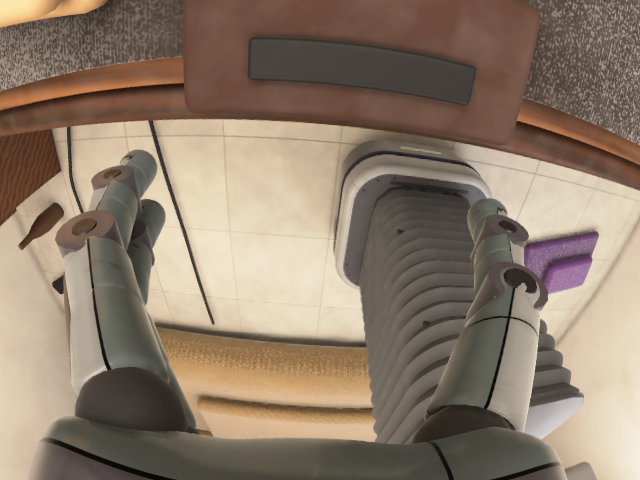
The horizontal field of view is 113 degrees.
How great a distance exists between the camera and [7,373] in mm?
1084

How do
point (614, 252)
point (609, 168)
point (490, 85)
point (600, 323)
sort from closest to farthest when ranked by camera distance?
point (490, 85) < point (609, 168) < point (614, 252) < point (600, 323)

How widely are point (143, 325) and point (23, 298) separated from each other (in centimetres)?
211.0

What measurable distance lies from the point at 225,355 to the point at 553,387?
1445 mm

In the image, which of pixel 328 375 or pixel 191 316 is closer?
pixel 328 375

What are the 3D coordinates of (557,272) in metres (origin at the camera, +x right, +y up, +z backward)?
(1.141, -0.156, -1.263)

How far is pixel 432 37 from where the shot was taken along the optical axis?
206 millimetres

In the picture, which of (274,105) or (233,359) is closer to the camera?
(274,105)

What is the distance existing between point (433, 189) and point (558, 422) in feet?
2.193

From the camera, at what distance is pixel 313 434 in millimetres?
1612

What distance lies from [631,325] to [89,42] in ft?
7.443

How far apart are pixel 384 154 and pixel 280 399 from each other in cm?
129.2

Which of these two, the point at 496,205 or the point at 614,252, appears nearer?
the point at 496,205

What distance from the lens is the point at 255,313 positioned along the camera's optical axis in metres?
1.564

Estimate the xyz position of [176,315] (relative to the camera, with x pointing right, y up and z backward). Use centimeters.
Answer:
(-77.5, -40.8, -160.3)

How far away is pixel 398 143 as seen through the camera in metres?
0.994

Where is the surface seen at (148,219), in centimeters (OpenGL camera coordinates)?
(-6.9, 0.8, -11.7)

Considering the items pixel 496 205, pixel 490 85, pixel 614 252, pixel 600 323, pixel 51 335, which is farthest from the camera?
pixel 51 335

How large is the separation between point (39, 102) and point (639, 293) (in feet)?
7.648

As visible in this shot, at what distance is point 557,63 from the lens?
23.9 cm

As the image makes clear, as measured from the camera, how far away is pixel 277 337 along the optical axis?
5.502 feet

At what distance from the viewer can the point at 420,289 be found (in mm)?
571

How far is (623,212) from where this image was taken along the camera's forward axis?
116.2 cm
